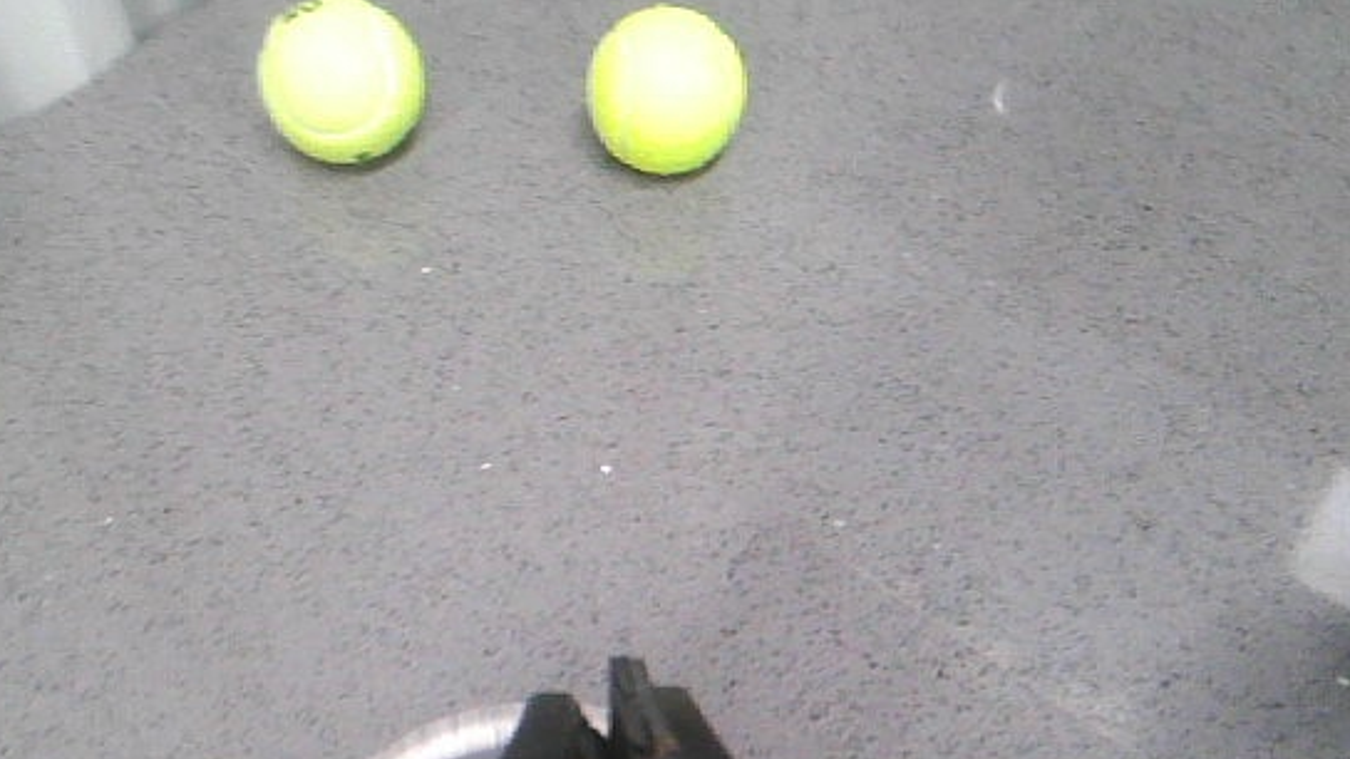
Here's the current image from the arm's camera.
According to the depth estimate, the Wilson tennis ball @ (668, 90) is 49.6 cm from the camera.
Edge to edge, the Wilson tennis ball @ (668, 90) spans 6.6 cm.
